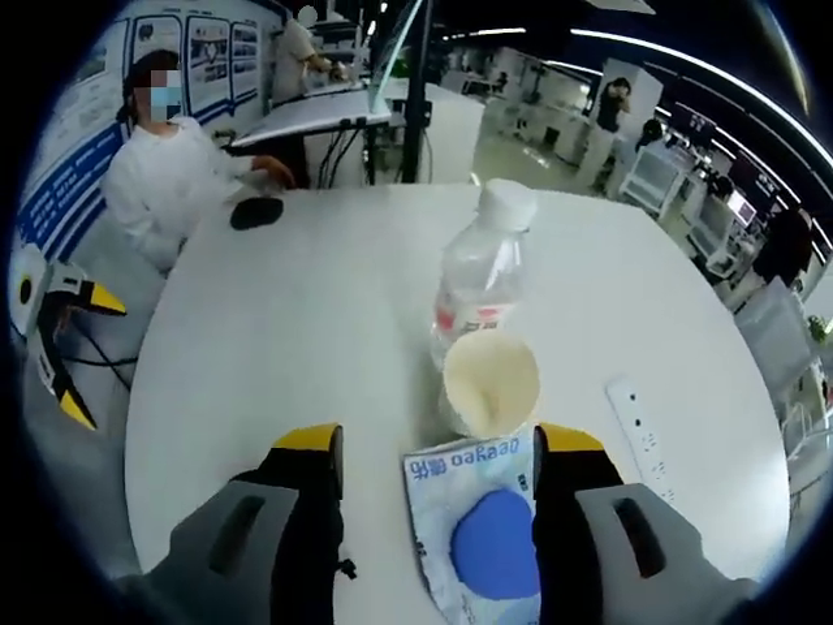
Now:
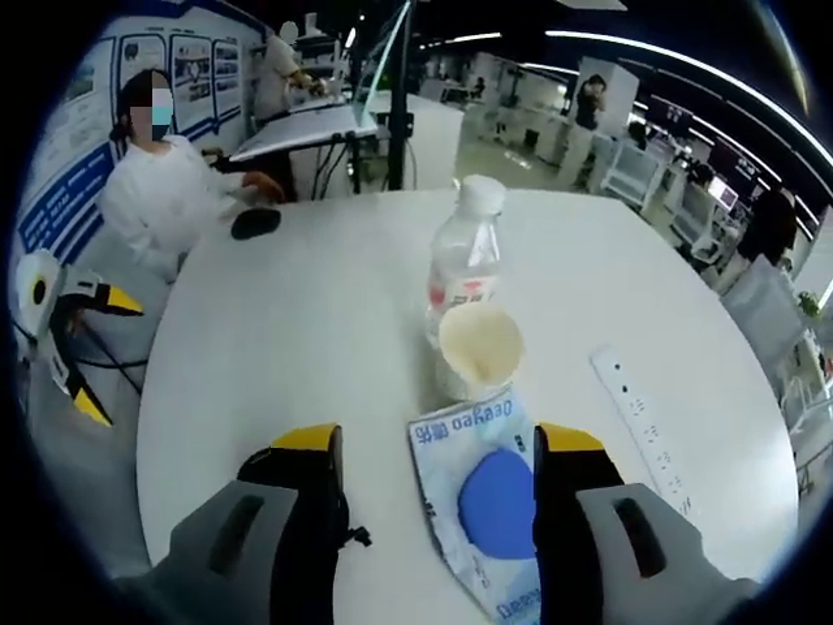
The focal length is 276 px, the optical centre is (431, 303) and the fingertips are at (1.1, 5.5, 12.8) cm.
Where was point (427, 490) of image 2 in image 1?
[419, 528]
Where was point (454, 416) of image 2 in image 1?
[455, 452]
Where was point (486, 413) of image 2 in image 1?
[489, 452]
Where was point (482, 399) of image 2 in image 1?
[487, 437]
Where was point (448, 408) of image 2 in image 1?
[448, 443]
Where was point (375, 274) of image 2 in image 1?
[380, 276]
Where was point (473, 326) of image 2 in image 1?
[484, 357]
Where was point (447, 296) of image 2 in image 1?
[457, 320]
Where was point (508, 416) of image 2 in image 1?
[514, 453]
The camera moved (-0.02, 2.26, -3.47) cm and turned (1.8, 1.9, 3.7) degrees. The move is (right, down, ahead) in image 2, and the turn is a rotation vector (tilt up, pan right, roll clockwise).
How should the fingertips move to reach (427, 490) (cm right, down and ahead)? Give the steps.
In image 1: (419, 528)
Lens distortion: too large to triangulate
Estimated depth ≈ 18.0 cm
Right of the camera ≈ -0.3 cm
Down from the camera ≈ 14.7 cm
Offset = (right, down, depth) - fingertips = (-0.3, 14.7, 18.0) - (1.1, 5.5, 12.8) = (-1.4, 9.2, 5.2) cm
Between the fingers? no
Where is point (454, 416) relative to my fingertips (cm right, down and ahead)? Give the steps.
In image 1: (455, 452)
Lens distortion: too large to triangulate
Estimated depth ≈ 22.4 cm
Right of the camera ≈ 2.0 cm
Down from the camera ≈ 9.7 cm
Offset = (right, down, depth) - fingertips = (2.0, 9.7, 22.4) - (1.1, 5.5, 12.8) = (0.9, 4.2, 9.6) cm
Between the fingers? no
